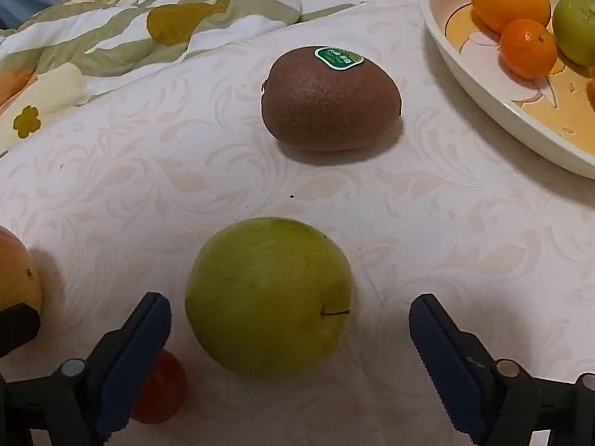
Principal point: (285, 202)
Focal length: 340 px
Along the camera axes (x right, y forward, z up), how far is the green apple from the camera in each direction? Give signed values in inches. -> (-0.2, 3.4, -0.9)
Along the camera axes (x right, y forward, z up), how far is the brown kiwi from the camera in each direction? Give signed values in inches. -> (0.7, 5.2, 1.7)
